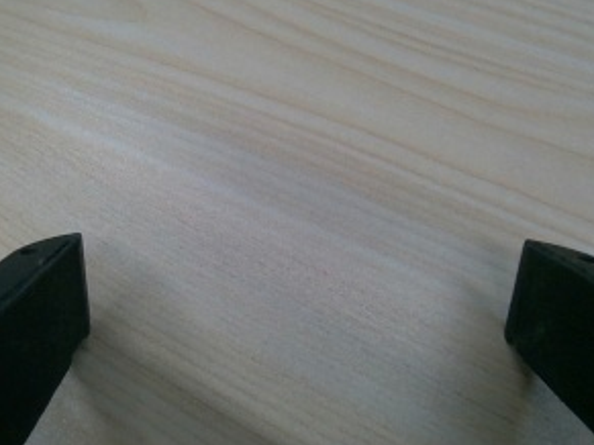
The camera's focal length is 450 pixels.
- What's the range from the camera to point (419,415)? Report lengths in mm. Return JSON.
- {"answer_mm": 93}
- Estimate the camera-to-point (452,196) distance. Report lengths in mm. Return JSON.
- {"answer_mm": 118}
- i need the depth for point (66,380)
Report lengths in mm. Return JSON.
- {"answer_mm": 88}
